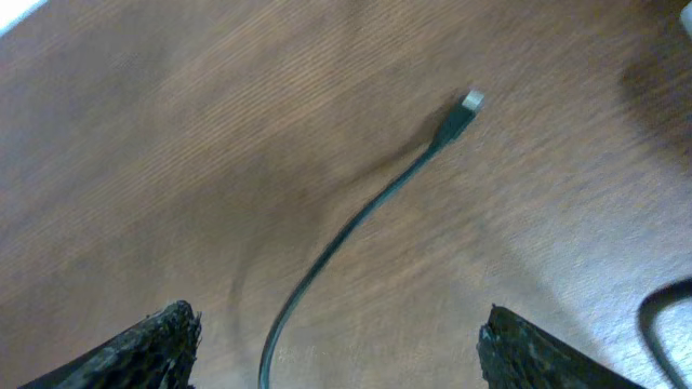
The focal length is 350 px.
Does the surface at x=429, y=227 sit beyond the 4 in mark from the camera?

yes

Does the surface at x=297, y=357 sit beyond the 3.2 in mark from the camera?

yes

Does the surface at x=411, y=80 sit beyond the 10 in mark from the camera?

no

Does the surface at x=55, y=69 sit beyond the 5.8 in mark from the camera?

yes

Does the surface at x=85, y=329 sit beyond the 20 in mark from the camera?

no

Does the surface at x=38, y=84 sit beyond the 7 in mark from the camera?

yes

